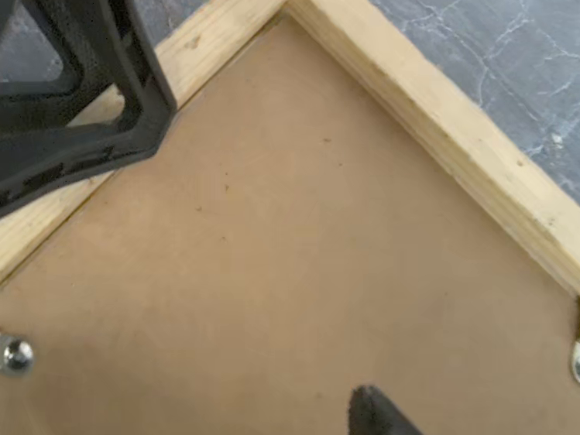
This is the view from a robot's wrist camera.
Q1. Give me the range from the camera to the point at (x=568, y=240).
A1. Roughly 16.9cm

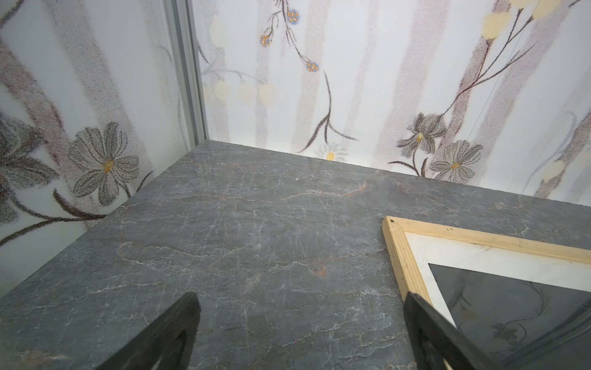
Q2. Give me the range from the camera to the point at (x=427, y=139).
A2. Roughly 45.6cm

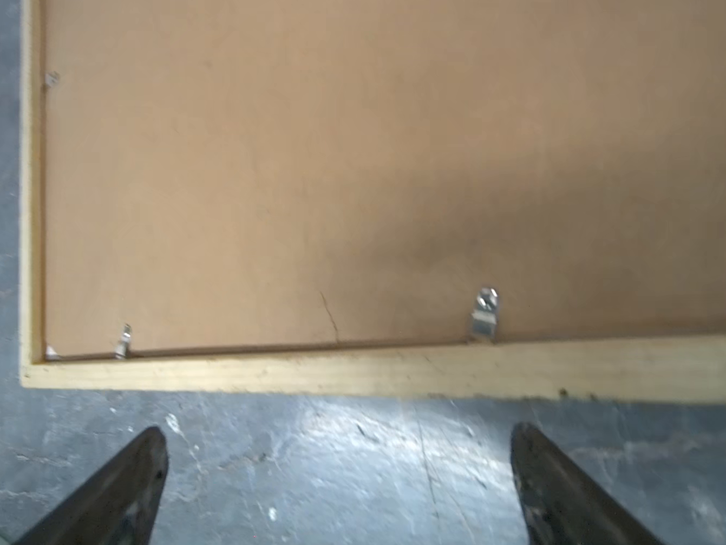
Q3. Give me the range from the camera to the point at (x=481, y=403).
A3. Roughly 14.4cm

